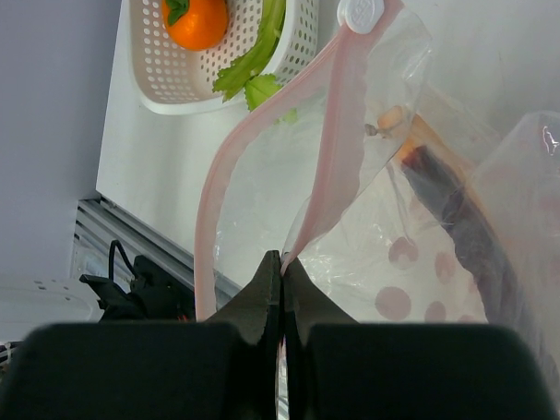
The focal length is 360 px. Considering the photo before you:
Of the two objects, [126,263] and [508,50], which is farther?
[126,263]

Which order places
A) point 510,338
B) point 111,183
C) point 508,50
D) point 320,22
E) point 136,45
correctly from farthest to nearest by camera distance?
1. point 111,183
2. point 136,45
3. point 320,22
4. point 508,50
5. point 510,338

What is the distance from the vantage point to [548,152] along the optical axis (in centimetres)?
27.3

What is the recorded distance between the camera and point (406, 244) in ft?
1.103

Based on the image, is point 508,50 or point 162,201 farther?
point 162,201

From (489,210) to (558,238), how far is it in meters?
0.052

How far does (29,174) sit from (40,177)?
0.060ft

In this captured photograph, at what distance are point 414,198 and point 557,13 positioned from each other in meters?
0.172

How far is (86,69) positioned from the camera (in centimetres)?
61.9

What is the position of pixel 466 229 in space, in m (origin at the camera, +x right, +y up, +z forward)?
(0.159, -0.016, 0.303)

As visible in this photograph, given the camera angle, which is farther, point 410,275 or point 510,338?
point 410,275

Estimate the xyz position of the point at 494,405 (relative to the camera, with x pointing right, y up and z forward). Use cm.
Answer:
(1.8, -1.6, 2.9)

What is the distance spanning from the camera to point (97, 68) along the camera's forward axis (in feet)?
2.073

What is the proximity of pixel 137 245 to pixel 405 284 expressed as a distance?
1.426ft

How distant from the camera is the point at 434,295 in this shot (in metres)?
0.325

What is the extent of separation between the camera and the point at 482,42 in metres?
0.296

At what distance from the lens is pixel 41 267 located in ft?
2.284

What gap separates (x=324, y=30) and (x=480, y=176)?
0.715 feet

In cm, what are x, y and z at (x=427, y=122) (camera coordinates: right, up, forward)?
(13.2, 7.8, 32.0)

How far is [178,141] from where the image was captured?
52.3 cm

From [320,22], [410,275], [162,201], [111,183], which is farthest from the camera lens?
[111,183]

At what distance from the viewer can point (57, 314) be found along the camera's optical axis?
1.244ft

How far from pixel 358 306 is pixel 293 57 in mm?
253
